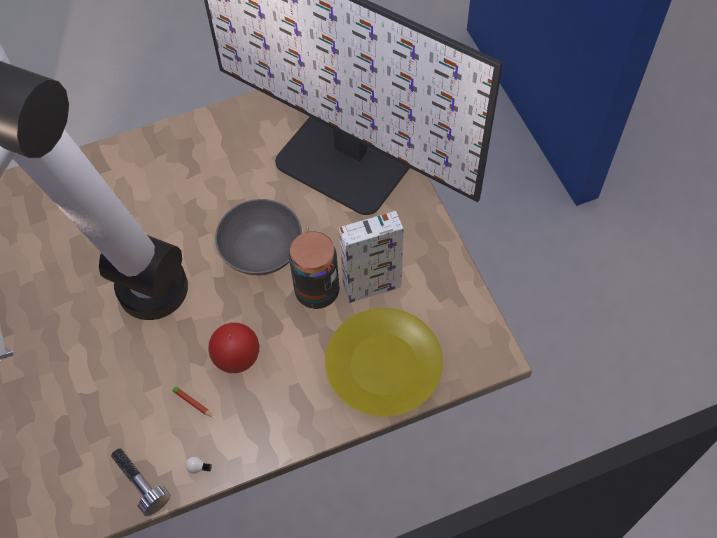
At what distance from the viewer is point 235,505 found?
226.3 centimetres

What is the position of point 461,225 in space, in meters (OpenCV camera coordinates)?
(0.296, -0.124, 2.645)

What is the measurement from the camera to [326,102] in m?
1.57

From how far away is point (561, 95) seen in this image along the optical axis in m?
2.51

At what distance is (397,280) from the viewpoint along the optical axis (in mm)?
1532

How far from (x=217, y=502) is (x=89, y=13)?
174.5 centimetres

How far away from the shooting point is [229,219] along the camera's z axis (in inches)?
62.57

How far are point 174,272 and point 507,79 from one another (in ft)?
5.37

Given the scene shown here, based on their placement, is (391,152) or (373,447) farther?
(373,447)

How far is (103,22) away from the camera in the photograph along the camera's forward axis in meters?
3.07

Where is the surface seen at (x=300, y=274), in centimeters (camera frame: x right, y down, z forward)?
(-9.2, 0.8, 144.2)

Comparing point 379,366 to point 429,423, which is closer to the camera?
point 379,366

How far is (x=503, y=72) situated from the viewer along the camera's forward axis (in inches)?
111.67

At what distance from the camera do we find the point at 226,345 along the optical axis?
1.43 metres

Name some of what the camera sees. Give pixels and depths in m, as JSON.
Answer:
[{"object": "box", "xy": [372, 256], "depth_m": 1.434}, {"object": "jar", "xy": [314, 270], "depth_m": 1.426}]

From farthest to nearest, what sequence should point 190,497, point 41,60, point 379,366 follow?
1. point 41,60
2. point 379,366
3. point 190,497

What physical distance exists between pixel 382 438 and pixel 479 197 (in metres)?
0.99

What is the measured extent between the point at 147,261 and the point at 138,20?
73.94 inches
